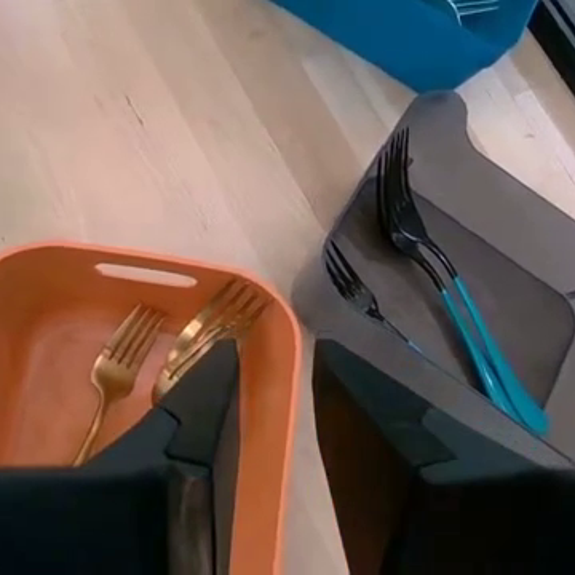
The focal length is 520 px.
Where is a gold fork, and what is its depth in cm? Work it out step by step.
Pixel: (125, 352)
Edge pixels: (91, 376), (129, 394)
Size in pixels = sqrt((129 - 91)^2 + (394 - 376)^2) = 42 px
Actual size: about 2.3 cm
Distance from the camera = focal length * actual size / size in pixels = 520 * 2.3 / 42 = 28.5 cm
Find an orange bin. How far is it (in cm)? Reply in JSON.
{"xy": [55, 293], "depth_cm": 26.4}
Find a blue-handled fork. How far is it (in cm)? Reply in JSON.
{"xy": [401, 224], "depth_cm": 31.9}
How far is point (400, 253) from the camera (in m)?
0.33
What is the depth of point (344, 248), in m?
0.33
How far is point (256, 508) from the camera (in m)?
0.23
